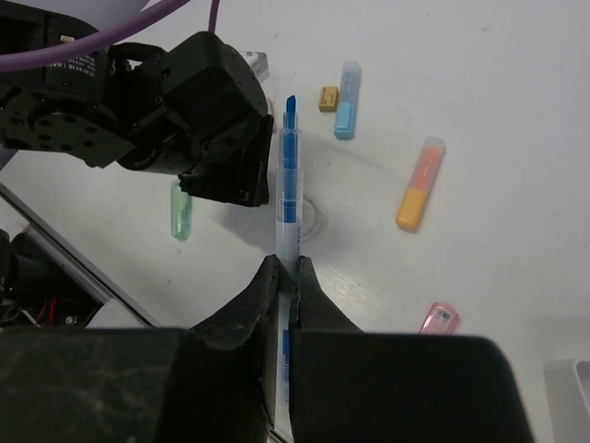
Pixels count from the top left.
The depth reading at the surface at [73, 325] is 45.4 cm.
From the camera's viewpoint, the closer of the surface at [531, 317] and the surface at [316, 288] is the surface at [316, 288].
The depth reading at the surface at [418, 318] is 37.2 cm.
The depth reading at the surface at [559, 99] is 42.0 cm.
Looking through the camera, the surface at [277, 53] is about 54.9 cm away.
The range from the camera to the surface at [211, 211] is 47.6 cm.
